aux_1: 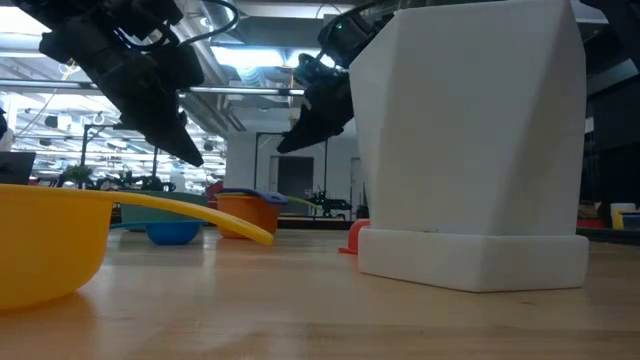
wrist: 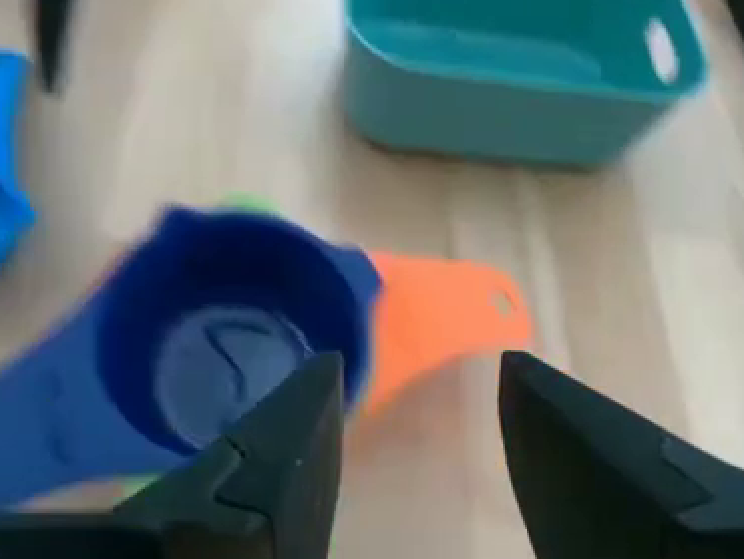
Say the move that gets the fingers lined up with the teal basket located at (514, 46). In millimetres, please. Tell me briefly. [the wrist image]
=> About 67 mm right and 52 mm up.
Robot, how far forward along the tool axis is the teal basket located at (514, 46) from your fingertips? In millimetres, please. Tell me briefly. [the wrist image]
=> Roughly 268 mm.
